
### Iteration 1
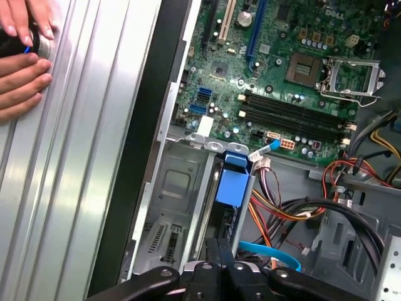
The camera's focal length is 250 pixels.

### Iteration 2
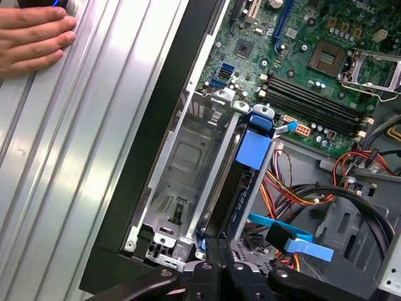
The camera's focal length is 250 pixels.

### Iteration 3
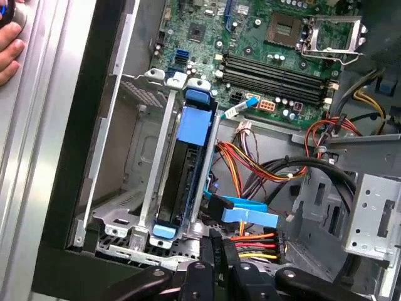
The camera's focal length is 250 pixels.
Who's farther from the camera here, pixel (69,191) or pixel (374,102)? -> pixel (374,102)
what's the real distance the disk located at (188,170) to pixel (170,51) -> 20.2 cm
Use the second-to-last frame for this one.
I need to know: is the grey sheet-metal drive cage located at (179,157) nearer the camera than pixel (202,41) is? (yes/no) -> no
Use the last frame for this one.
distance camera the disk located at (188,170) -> 19.3 cm
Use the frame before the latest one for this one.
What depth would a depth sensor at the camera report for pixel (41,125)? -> 35.0 cm
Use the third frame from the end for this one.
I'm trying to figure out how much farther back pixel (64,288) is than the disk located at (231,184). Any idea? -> 16.1 cm
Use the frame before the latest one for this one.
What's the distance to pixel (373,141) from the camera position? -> 33.0 cm
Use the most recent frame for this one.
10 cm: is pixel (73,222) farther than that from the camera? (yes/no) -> yes
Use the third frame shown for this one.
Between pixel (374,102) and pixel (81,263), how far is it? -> 32.8 cm
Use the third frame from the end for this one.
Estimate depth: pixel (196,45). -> 33.3 cm
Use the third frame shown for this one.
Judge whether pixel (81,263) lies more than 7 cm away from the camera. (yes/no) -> yes
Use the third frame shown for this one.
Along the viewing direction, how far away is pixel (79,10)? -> 34.3 cm
